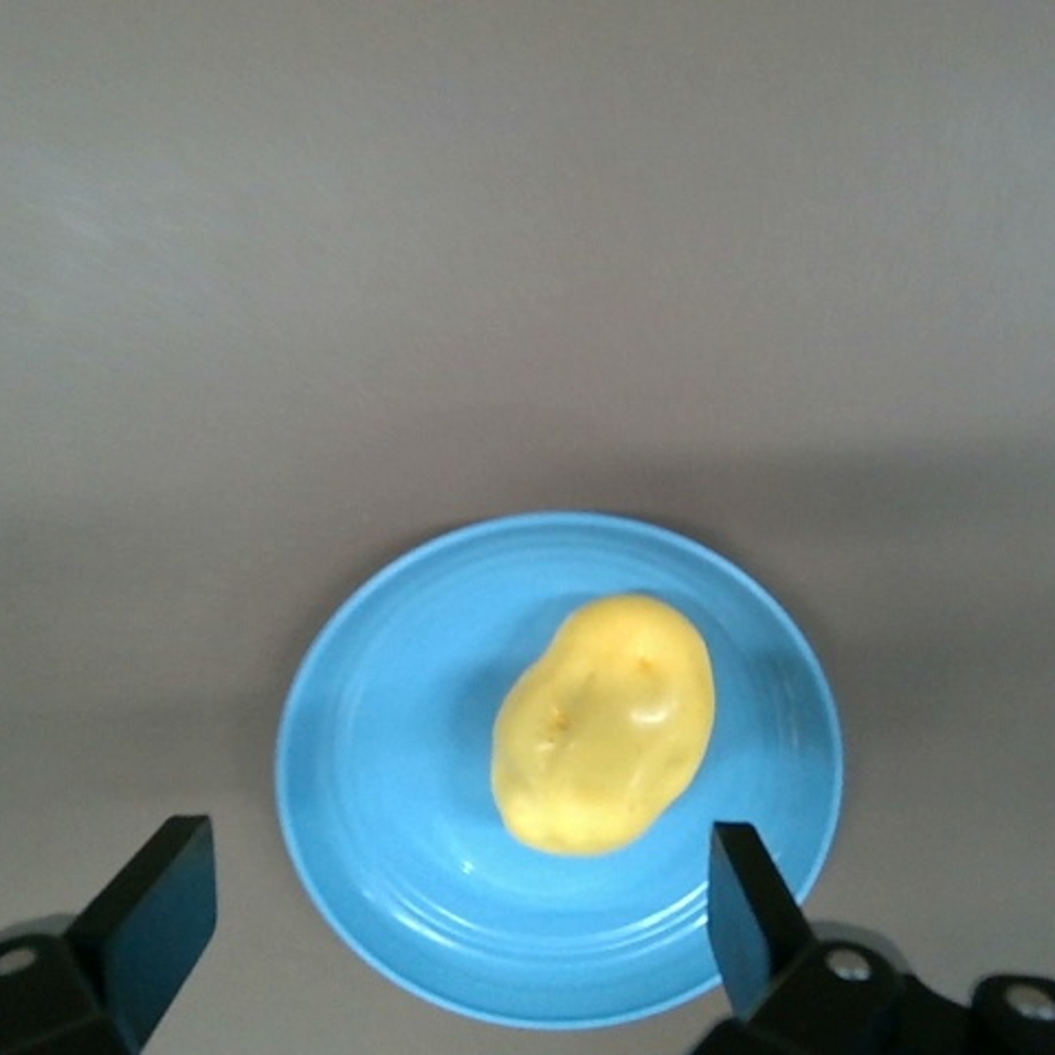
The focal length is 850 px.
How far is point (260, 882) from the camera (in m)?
0.33
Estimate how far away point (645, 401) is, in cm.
29.5
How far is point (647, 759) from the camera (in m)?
0.27
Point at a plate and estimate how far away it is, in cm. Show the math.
Position in the image: (504, 933)
Endpoints: (363, 956), (750, 578)
Size in the image = √((750 - 363)² + (956 - 578)²) = 541 px
True size ≈ 20.0 cm
Depth = focal length × true size / size in the image = 850 × 20.0 / 541 = 31.4 cm
